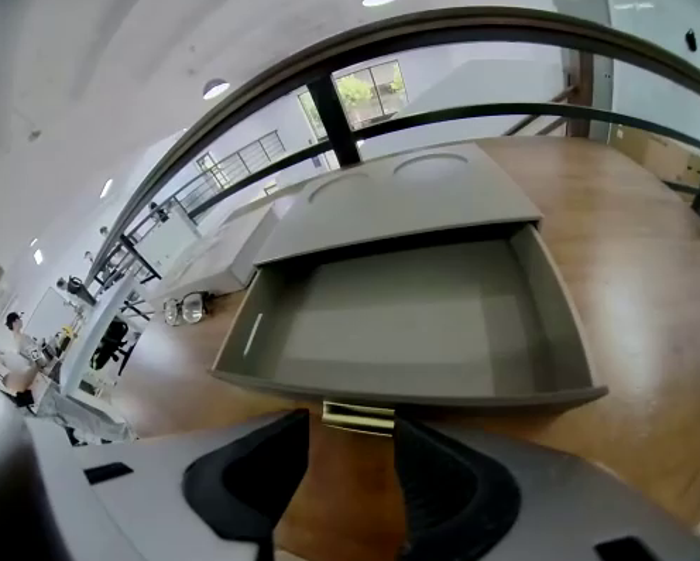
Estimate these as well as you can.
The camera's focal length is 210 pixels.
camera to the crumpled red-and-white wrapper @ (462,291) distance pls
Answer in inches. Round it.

Not in this picture

